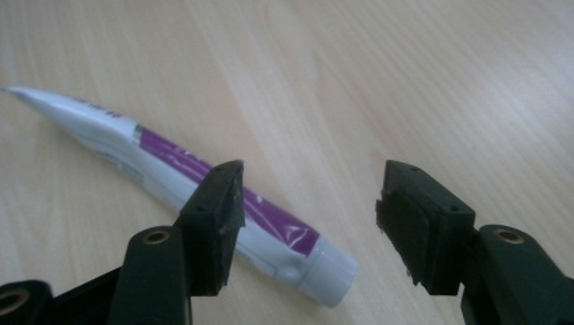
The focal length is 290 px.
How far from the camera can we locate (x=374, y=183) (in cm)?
18.0

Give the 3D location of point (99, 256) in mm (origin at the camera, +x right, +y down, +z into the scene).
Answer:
(-101, 50, 157)

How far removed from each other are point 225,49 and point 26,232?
0.16 metres

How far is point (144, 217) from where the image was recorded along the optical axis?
0.17 metres

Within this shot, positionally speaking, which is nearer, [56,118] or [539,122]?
[56,118]

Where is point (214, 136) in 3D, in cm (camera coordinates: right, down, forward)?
(-4.5, -1.7, 18.6)

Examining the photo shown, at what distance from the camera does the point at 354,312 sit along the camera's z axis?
0.501 feet

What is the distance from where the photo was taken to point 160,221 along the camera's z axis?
0.17 m

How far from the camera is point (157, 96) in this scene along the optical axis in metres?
0.19

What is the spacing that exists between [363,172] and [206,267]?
5.17 inches

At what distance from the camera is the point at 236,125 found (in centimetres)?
19.0

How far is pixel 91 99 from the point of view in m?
0.19

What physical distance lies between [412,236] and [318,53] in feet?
0.55

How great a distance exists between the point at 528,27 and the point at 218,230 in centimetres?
30.6

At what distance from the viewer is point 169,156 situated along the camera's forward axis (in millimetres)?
147

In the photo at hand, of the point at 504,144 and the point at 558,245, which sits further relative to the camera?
the point at 504,144

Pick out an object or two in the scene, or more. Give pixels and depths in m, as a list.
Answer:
- tube [176,163]: 0.146 m

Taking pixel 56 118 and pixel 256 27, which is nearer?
pixel 56 118
